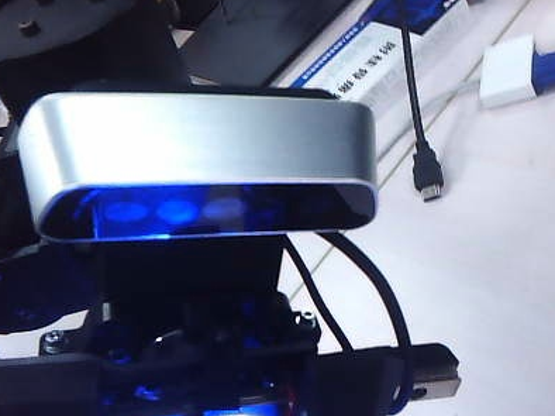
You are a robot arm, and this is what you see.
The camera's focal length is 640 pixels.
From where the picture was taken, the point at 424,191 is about 47 cm away.
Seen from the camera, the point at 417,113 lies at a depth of 49 cm.
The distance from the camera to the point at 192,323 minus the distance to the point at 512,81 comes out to -28 cm.
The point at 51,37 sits 22 cm from the camera.
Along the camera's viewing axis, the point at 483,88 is 49 cm out.
